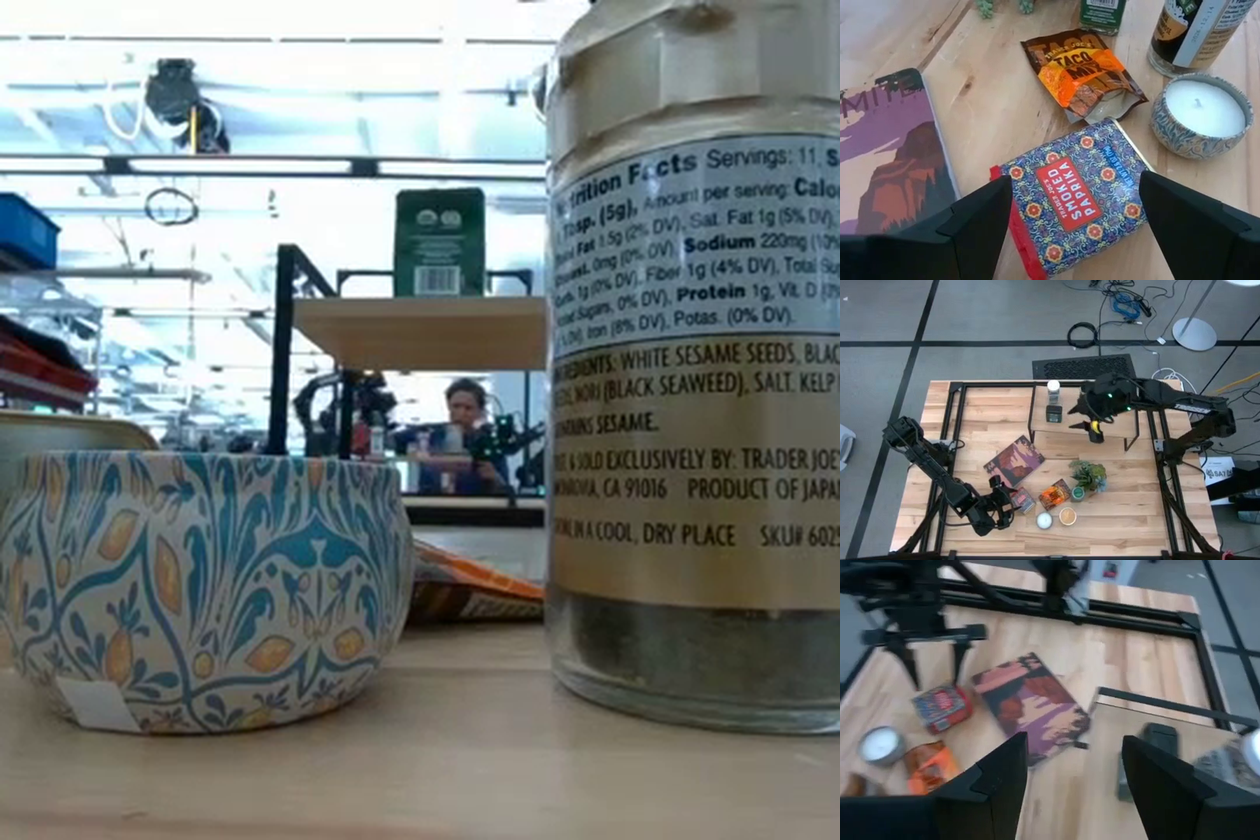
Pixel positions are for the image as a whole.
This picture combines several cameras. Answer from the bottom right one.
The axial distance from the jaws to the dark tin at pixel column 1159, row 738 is 102 millimeters.
